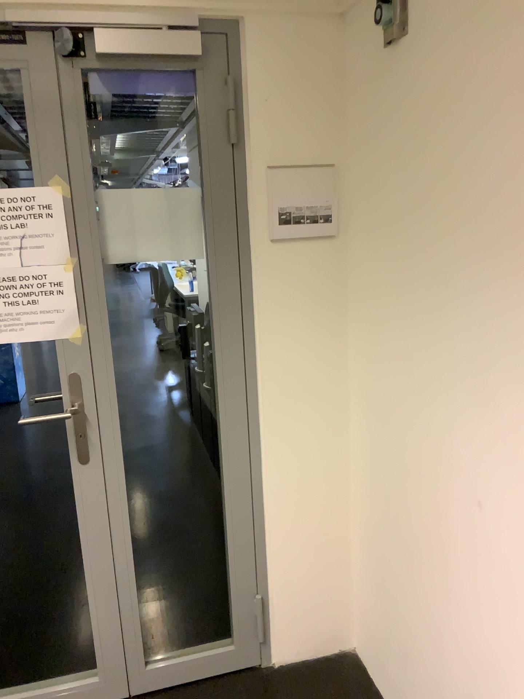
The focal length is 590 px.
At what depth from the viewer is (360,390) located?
6.15 feet

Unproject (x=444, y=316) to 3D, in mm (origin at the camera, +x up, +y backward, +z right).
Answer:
(57, -1332, 419)

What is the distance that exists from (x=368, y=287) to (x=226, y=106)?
0.66 metres

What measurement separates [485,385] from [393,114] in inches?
28.3

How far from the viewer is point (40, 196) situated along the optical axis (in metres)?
1.59

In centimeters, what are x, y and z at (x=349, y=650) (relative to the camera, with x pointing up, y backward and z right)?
(-111, -211, 32)

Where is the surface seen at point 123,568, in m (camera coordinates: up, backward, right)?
(-0.72, -1.85, -0.44)

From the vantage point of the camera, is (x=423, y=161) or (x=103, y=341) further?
(x=103, y=341)

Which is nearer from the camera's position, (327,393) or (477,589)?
(477,589)

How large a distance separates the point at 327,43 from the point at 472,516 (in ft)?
4.37

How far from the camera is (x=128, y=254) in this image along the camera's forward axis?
1710 millimetres

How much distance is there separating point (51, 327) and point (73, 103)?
61cm

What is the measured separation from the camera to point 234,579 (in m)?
1.98

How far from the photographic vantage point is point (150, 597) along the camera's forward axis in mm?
2430

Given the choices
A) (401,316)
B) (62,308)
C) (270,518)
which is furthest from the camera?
(270,518)

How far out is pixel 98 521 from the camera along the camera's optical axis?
1.81 meters

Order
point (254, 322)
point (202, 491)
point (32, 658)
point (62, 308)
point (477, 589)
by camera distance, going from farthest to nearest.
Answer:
point (202, 491), point (32, 658), point (254, 322), point (62, 308), point (477, 589)

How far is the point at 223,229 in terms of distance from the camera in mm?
1745

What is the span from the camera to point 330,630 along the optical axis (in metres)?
2.10

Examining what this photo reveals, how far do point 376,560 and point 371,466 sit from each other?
30 centimetres

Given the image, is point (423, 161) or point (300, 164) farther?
point (300, 164)

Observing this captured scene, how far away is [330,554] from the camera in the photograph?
6.66ft

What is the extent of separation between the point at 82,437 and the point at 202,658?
3.11 feet
